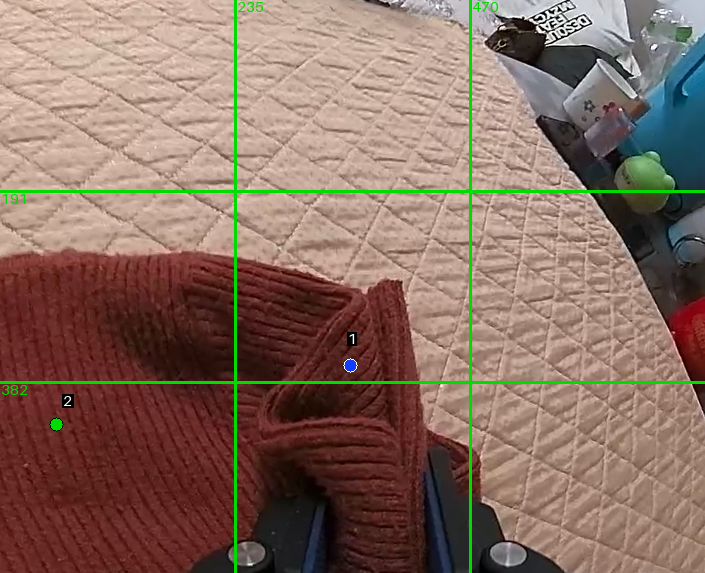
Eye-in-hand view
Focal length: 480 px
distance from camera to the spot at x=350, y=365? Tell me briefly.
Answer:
4.3 in, roughly.
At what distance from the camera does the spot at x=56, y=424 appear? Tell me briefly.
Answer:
Estimated at 4.4 in.
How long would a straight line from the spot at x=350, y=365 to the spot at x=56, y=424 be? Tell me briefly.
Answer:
Straight line: 3.3 in.
